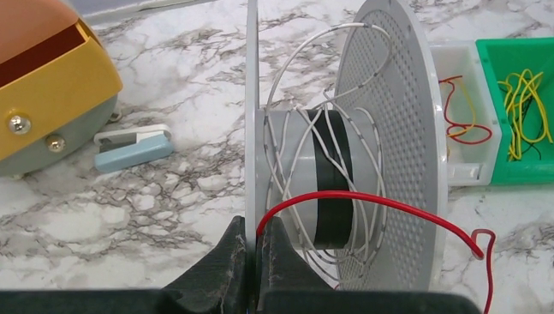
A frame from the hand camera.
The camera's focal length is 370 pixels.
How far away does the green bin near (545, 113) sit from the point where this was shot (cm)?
50.3 centimetres
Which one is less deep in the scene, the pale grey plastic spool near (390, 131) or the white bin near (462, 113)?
the pale grey plastic spool
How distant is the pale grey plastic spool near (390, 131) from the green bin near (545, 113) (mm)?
465 millimetres
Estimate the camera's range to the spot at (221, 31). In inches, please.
24.3 inches
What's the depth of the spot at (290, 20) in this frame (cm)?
62.2 centimetres
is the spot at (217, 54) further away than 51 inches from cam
no
